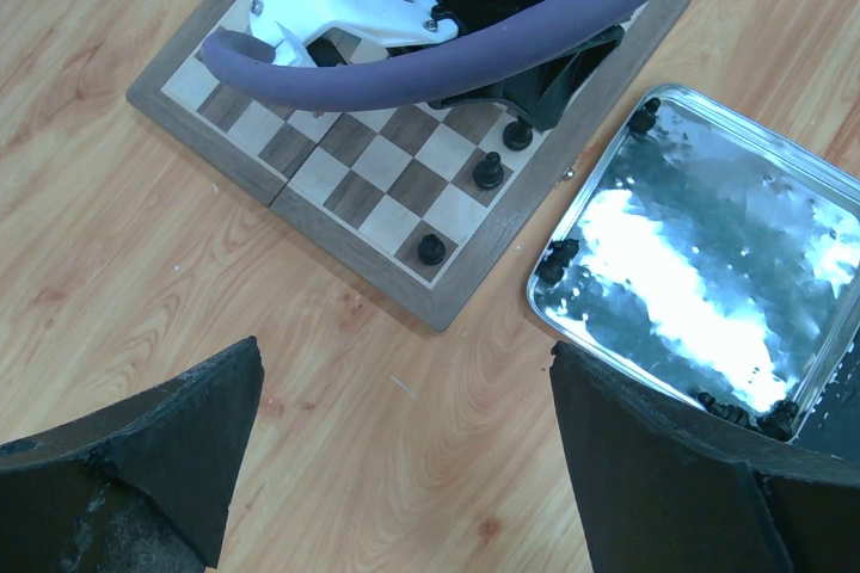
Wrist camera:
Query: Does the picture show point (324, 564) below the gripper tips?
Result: Yes.
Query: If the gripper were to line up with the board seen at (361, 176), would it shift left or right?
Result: Left, I think.
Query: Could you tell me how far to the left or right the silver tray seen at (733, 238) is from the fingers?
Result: Probably 21.4 cm right.
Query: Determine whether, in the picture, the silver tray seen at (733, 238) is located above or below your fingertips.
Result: In the picture, the silver tray seen at (733, 238) is above the fingertips.
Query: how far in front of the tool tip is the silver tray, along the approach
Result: Close to 16.0 cm.
